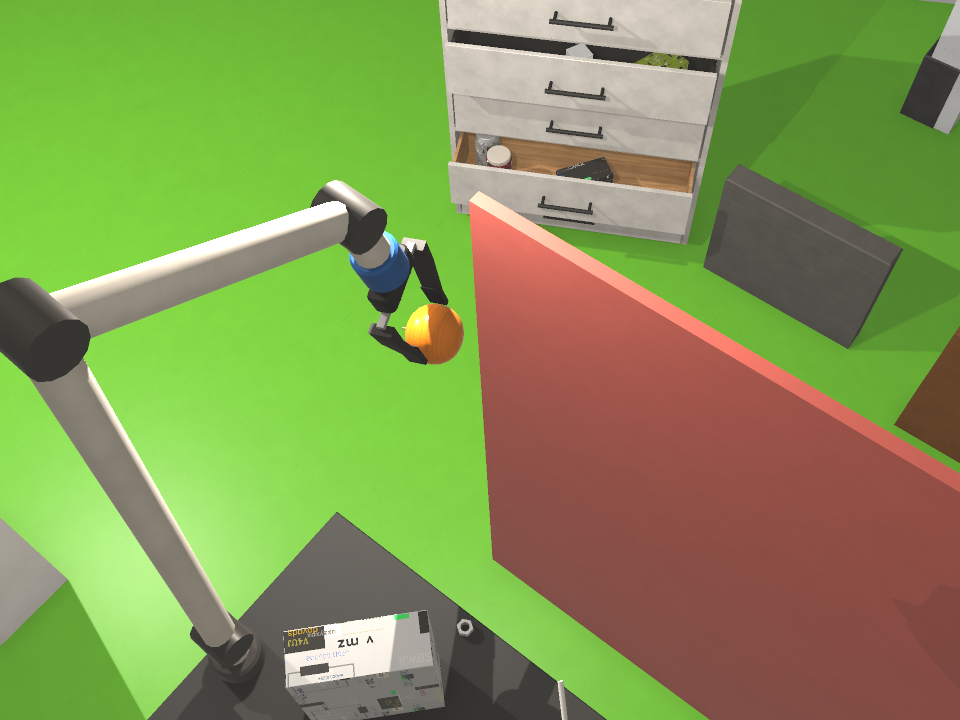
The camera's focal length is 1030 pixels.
| true distance the point at (565, 711) to the box at (364, 667) | 0.3 m |
| viewer distance to the box at (364, 667) | 1.1 m |
| front-most of the point at (881, 377), the point at (951, 346) | the point at (951, 346) |
| lens-to-point at (46, 416) distance | 2.6 m |
| the point at (434, 344) vs the point at (841, 54) closest | the point at (434, 344) |
| the point at (565, 711) distance from lens | 1.0 m |
